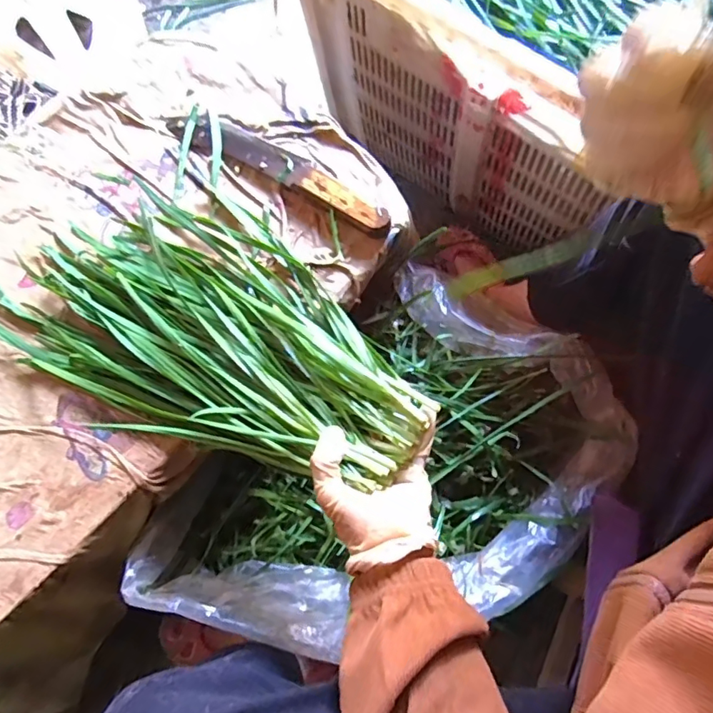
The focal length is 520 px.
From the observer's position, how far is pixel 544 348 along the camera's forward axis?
0.572 metres

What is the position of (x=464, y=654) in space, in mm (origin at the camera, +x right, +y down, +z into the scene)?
(69, 190, 317)

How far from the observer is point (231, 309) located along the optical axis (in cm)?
49.2

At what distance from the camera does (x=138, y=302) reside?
52.5cm

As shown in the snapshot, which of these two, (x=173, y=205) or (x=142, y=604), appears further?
(x=173, y=205)

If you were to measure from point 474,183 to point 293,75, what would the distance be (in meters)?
0.496

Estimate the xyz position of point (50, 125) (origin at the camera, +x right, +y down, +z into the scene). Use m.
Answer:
(-0.341, -0.258, 0.624)

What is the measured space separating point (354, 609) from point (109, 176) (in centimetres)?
52.1

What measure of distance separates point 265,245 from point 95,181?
217 mm

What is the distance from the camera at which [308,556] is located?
582 millimetres

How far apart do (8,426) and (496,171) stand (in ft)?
2.064

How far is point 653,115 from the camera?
0.223 metres

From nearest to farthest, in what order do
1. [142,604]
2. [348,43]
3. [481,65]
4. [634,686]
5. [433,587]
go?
[634,686]
[433,587]
[142,604]
[481,65]
[348,43]

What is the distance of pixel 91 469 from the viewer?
0.496m

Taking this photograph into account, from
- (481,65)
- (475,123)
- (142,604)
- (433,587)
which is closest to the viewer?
(433,587)

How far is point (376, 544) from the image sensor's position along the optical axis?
0.356 metres

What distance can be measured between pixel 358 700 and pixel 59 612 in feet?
1.262

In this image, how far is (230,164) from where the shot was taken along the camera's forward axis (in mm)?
585

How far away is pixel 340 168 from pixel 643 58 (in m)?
0.397

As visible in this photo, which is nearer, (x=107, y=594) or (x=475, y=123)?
(x=107, y=594)

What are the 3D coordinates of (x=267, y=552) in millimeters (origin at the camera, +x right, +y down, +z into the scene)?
(-101, 226, 592)

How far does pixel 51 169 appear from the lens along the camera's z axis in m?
0.608

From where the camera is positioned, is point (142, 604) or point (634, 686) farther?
point (142, 604)
